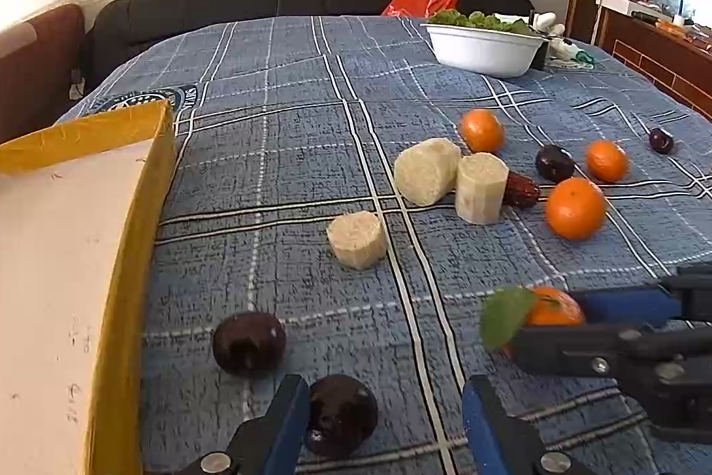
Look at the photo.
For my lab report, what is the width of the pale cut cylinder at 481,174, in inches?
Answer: 1.1 in
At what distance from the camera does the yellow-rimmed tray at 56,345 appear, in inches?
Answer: 5.7 in
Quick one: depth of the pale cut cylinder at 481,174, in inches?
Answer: 8.4 in
